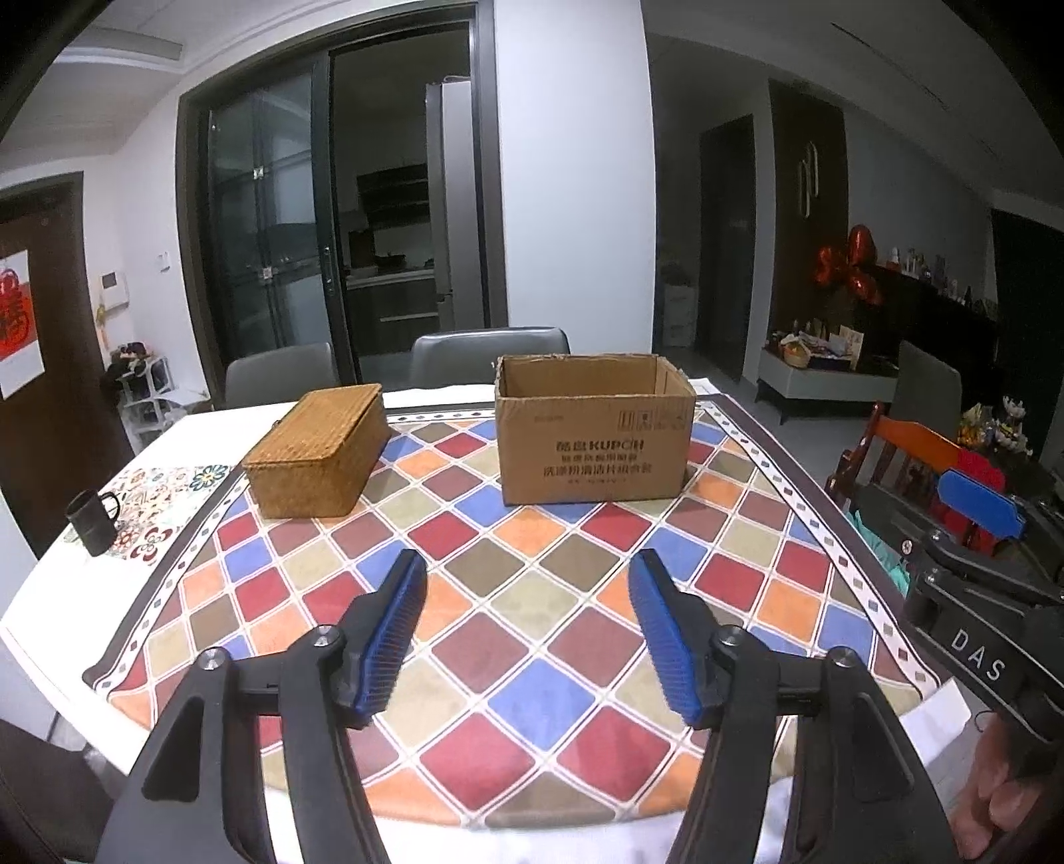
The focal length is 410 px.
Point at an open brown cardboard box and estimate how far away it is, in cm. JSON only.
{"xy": [592, 432], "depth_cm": 46.0}
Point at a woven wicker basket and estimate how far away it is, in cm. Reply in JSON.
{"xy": [316, 452], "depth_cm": 47.3}
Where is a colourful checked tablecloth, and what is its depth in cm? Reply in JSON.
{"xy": [532, 599], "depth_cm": 38.8}
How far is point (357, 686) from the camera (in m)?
0.068
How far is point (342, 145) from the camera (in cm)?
264.4
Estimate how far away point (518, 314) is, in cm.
154.0
